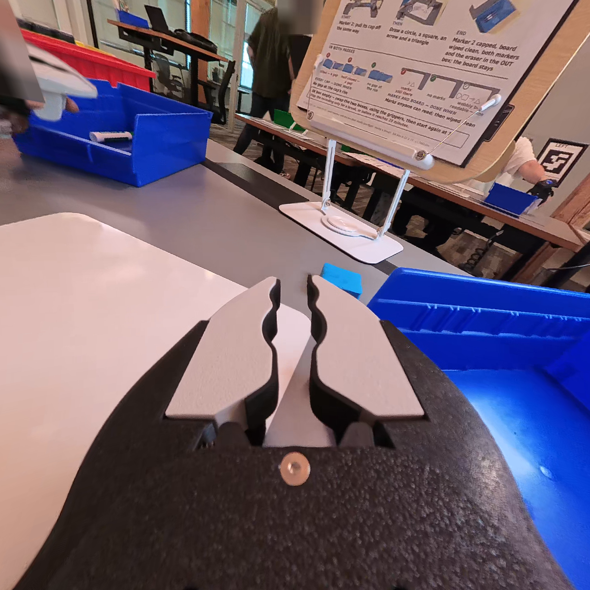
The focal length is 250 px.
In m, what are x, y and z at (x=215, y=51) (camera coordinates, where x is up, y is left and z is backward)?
(2.696, 0.884, -2.744)

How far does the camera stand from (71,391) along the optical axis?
0.495 feet

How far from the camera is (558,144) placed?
76.59 inches

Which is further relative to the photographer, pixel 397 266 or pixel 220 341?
pixel 397 266

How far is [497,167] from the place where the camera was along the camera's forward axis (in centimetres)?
130.7

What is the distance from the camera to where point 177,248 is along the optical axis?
0.975 ft

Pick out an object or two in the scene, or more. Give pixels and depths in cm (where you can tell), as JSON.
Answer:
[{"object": "eraser", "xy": [341, 281]}, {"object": "whiteboard", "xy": [96, 303], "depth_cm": 20.5}]

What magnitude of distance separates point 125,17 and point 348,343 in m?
4.320

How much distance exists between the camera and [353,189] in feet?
6.539

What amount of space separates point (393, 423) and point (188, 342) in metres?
0.067

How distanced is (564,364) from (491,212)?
1.290 metres

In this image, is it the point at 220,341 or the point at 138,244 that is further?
the point at 138,244

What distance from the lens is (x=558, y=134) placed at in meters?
3.400

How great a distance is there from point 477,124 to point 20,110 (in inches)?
21.37

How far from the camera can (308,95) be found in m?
0.405

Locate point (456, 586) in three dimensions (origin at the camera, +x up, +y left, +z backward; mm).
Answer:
(-43, -24, -37)

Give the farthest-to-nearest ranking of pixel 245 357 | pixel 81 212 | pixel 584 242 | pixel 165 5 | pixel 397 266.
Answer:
1. pixel 165 5
2. pixel 584 242
3. pixel 397 266
4. pixel 81 212
5. pixel 245 357

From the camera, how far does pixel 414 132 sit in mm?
330
